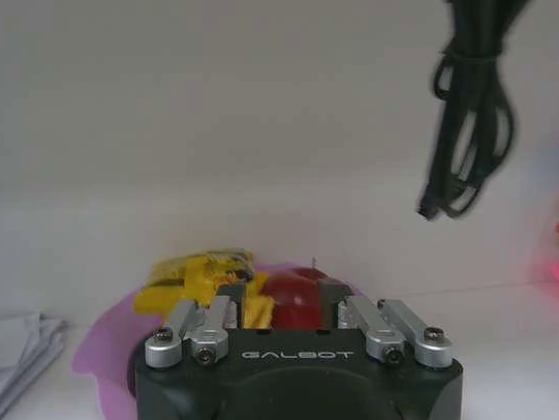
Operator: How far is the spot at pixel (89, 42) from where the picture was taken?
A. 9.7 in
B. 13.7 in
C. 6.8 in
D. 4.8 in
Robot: B.
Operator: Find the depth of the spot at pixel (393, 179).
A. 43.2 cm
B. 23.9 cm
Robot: A.
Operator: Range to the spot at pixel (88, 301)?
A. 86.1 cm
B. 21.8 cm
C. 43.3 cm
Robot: C.
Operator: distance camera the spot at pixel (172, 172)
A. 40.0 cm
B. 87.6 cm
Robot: A.
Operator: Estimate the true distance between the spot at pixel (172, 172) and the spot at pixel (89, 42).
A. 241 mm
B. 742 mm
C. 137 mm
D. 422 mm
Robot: C.
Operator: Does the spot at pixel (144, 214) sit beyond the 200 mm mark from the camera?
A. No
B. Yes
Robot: B.
